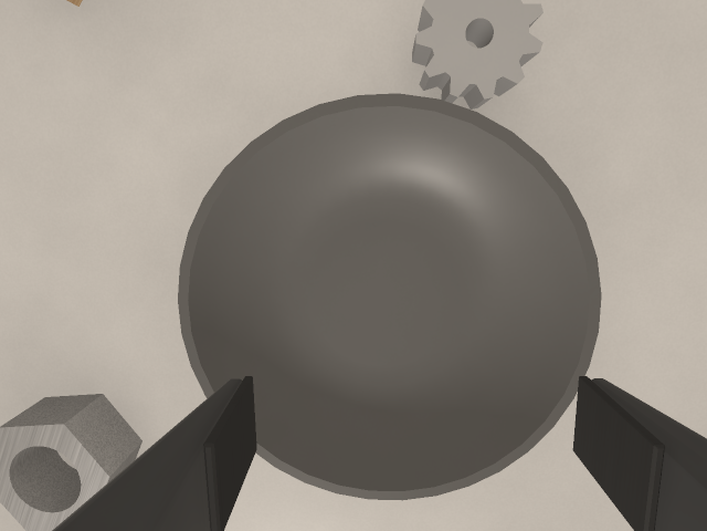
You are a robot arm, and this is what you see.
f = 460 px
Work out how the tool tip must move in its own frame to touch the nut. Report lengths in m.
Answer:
Left: 0.124 m, down: 0.051 m and forward: 0.050 m.
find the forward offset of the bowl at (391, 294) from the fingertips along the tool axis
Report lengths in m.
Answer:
0.048 m.
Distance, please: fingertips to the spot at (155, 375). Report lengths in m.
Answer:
0.103 m.
